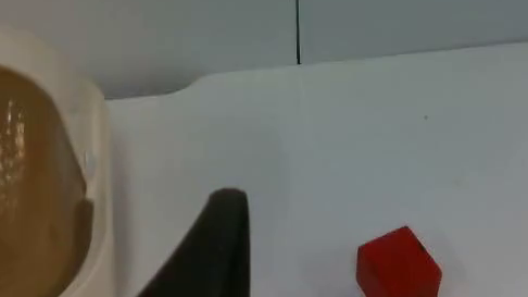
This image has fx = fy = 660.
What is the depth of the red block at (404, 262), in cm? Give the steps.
True size ≈ 6.5 cm
Edge pixels: (356, 262), (435, 262)
Size in the image = 435 - 356 = 79 px
Distance = focal length × true size / size in the image = 660 × 6.5 / 79 = 54.3 cm
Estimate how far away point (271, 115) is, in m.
0.752
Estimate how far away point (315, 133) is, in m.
0.728
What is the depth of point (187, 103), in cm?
77.3
